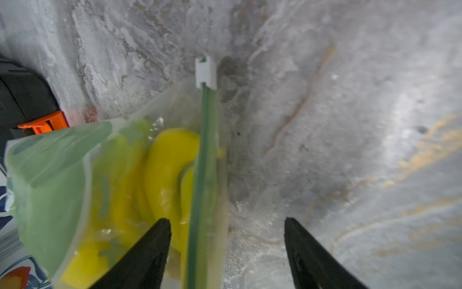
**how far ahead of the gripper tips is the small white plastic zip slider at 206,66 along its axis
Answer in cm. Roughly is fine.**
about 4 centimeters

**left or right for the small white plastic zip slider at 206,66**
left

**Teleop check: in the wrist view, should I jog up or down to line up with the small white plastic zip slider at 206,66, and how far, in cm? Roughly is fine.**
up: 8 centimeters

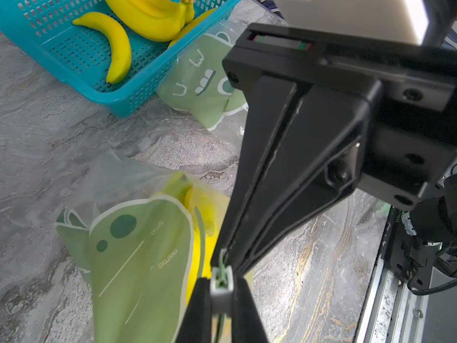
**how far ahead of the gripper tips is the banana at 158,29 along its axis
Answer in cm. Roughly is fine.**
about 41 centimeters

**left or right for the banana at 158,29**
left

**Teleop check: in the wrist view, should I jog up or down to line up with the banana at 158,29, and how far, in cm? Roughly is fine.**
up: 9 centimeters

